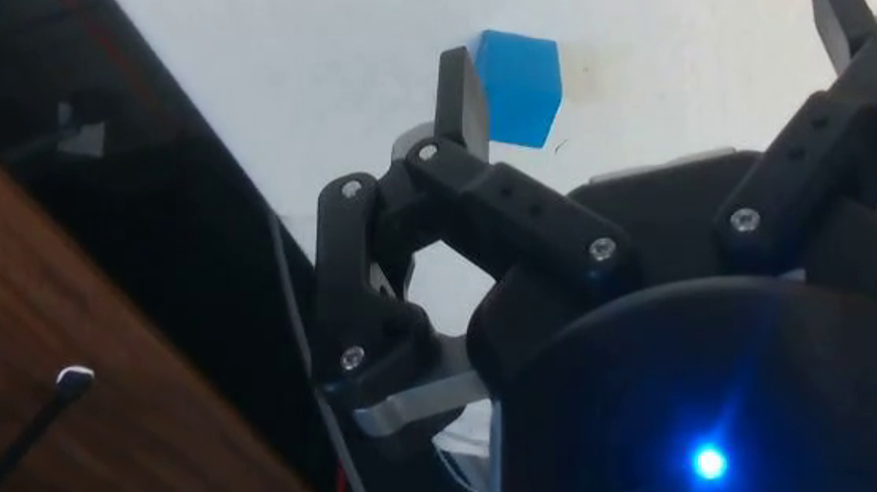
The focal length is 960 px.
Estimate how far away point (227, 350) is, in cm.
201.3
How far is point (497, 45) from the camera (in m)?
0.598
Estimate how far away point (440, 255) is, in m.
0.779
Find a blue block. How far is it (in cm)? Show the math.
Pixel: (516, 67)
Edges: (518, 35), (518, 144)
Apparent span = 144 - 35 = 109 px
Real span ≈ 6.9 cm
Depth = focal length · real span / apparent span = 960 · 6.9 / 109 = 60.8 cm
